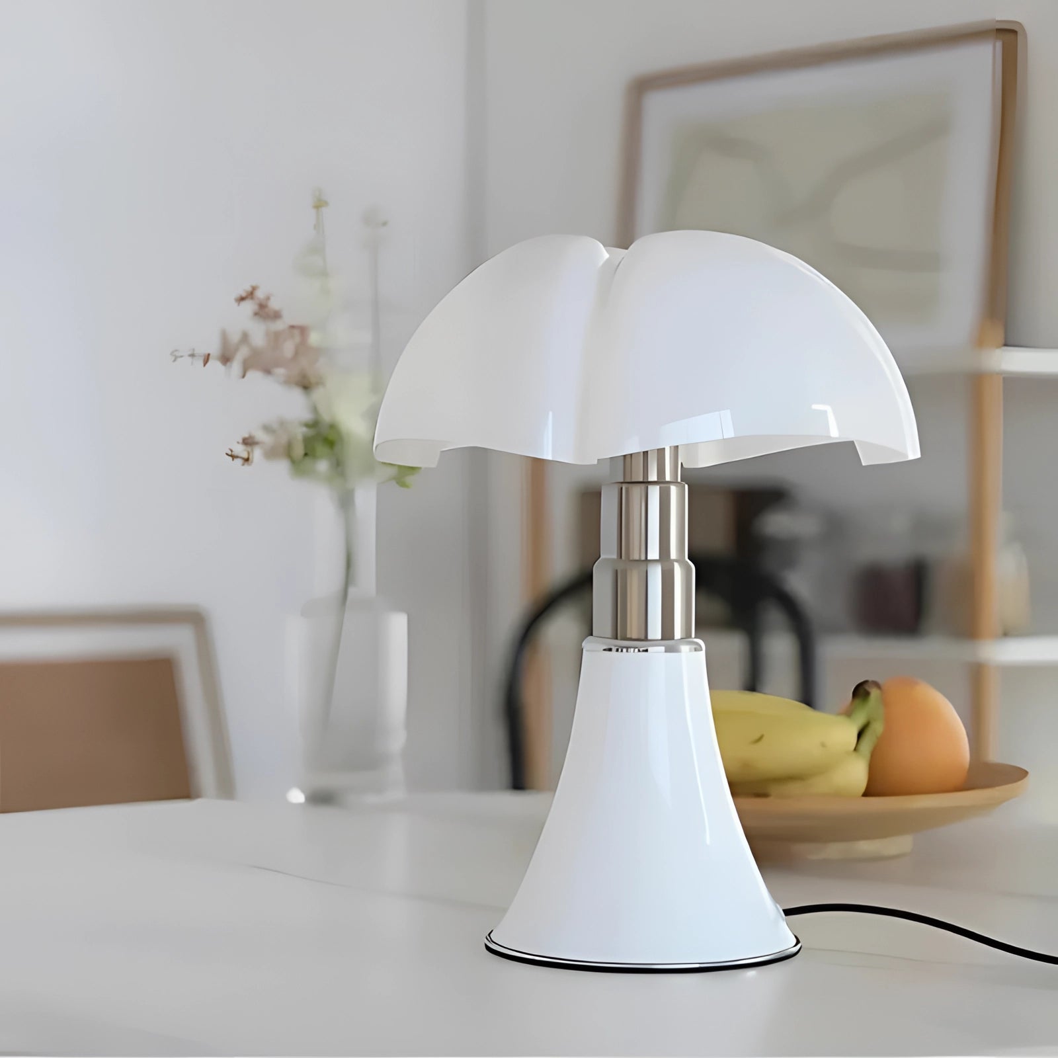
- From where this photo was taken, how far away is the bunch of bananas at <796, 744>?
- Roughly 132.9 centimetres from the viewpoint.
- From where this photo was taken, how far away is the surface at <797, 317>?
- Roughly 103.3 centimetres from the viewpoint.
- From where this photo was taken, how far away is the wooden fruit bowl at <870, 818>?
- Roughly 127.8 centimetres from the viewpoint.
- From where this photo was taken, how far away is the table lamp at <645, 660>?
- Roughly 107.3 centimetres from the viewpoint.
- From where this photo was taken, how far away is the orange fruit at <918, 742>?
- Roughly 137.2 centimetres from the viewpoint.
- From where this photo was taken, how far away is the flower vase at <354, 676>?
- Roughly 167.6 centimetres from the viewpoint.
